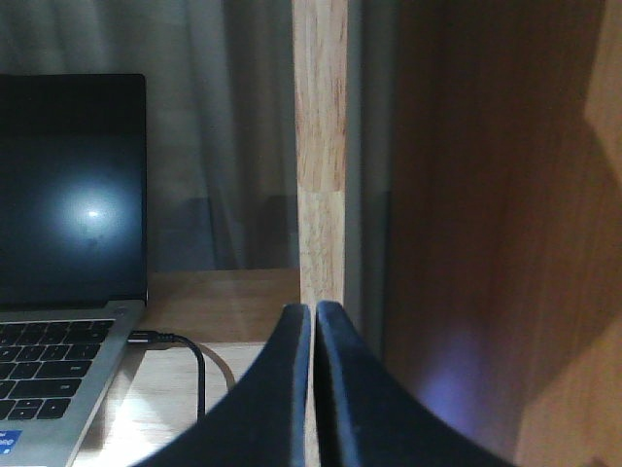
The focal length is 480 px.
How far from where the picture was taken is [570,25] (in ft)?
0.95

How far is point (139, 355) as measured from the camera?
42.6 cm

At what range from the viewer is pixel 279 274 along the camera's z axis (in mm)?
570

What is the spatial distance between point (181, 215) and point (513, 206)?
42.7cm

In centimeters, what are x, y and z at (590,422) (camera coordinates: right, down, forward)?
(17.8, 13.0, 30.7)

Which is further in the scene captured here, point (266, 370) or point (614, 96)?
point (614, 96)

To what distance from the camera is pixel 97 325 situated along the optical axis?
433 millimetres

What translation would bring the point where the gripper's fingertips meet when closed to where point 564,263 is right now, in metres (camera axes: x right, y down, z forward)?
(0.162, -0.001, 0.190)

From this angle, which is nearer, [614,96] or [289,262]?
[614,96]

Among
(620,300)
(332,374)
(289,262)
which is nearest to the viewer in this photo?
(332,374)

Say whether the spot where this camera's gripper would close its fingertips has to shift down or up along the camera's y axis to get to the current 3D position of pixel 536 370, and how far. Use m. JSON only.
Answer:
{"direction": "down", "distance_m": 0.078}

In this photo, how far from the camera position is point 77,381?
0.36 metres

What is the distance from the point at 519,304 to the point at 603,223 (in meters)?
0.10

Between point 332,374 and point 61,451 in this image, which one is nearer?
point 332,374

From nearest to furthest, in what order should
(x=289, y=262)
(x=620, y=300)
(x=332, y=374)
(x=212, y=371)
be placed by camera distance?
(x=332, y=374) < (x=620, y=300) < (x=212, y=371) < (x=289, y=262)

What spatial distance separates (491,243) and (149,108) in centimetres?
41.3

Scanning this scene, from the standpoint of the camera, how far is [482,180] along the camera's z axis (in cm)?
39.8

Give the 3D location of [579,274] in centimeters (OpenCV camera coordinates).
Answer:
(16.6, 3.5, 29.9)

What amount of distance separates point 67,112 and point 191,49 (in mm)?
162

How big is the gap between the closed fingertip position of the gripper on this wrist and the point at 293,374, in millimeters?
37

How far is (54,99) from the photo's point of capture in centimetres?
48.1

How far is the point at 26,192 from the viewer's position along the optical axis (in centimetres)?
46.6

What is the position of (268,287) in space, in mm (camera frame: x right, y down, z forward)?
(-46, 77, 533)

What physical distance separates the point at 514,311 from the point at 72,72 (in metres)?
0.51

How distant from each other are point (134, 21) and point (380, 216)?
40.1 centimetres

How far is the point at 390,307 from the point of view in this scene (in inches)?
28.55

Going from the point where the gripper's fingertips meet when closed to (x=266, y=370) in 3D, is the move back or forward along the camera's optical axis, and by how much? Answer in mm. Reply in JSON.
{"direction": "back", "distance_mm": 34}
